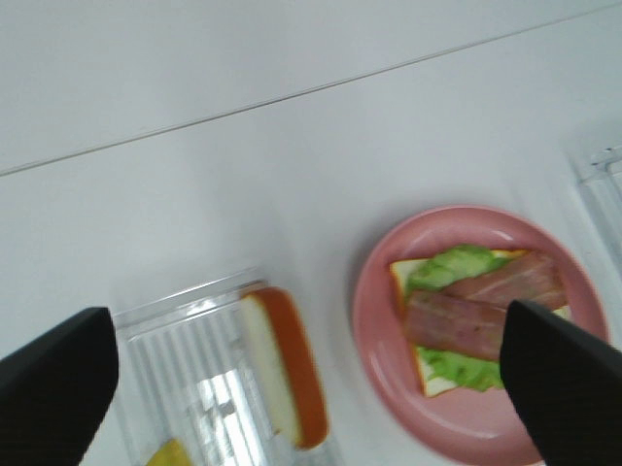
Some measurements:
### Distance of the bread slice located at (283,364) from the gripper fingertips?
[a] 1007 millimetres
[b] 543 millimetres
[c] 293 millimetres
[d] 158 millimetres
d

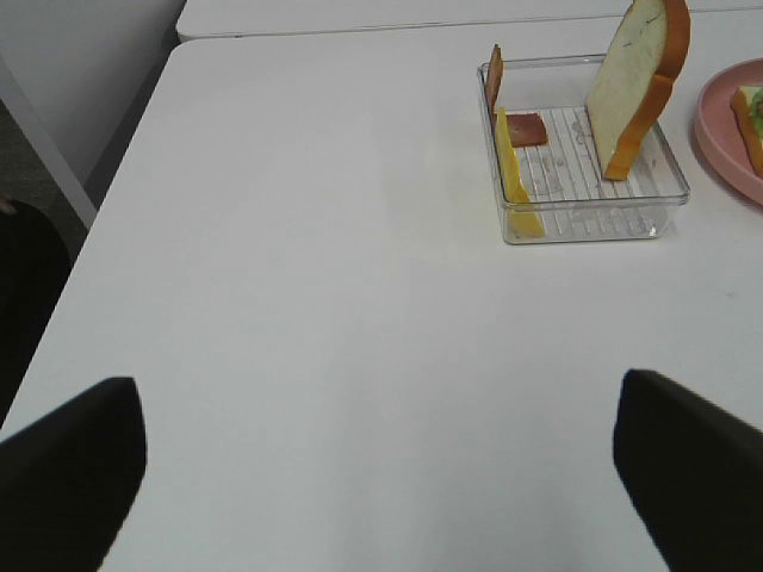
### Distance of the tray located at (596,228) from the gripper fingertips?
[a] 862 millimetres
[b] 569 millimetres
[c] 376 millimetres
c

